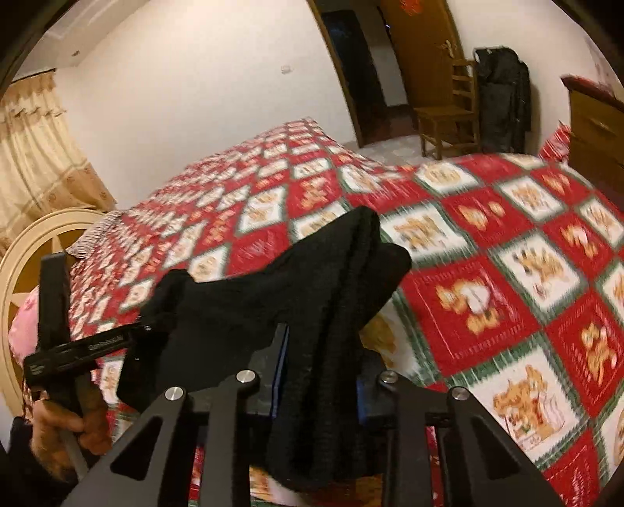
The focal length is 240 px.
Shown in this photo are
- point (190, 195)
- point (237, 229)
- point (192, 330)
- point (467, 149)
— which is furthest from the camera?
point (467, 149)

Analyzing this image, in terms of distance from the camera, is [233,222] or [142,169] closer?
[233,222]

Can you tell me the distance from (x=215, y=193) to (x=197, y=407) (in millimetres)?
633

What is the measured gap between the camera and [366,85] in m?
2.741

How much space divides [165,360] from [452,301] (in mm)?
239

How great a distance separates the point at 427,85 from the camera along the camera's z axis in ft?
4.996

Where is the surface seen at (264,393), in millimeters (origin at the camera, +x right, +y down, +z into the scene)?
(-16, 41, 72)

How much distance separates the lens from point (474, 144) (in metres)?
1.268

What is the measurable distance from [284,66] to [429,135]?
4.551ft

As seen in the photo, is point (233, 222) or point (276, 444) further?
point (233, 222)

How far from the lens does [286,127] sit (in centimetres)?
95.6

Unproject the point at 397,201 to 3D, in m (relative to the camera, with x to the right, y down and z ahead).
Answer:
(0.098, -0.080, 0.258)

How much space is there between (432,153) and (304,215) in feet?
5.995

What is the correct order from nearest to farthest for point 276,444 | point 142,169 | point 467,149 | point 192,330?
point 276,444 < point 192,330 < point 467,149 < point 142,169

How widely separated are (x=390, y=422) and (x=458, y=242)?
188 millimetres

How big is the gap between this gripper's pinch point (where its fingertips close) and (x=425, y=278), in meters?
0.106

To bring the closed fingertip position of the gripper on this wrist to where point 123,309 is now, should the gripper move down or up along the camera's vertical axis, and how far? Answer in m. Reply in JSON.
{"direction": "down", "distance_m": 0.039}

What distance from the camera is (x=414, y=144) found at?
1.875 meters

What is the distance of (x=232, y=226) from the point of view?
399 mm

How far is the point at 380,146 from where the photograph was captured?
2.037 metres

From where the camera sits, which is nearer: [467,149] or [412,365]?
[412,365]

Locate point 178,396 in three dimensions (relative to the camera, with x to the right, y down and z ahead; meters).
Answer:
(-0.045, 0.042, 0.063)

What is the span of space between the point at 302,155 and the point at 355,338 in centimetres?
56.6

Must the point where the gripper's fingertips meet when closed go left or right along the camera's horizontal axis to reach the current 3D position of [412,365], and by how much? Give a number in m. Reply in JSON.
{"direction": "right", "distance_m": 0.063}

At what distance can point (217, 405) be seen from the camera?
61 mm

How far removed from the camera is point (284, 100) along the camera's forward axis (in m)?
1.752

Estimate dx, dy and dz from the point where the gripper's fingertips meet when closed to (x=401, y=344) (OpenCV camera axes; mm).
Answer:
(58, 14, 19)
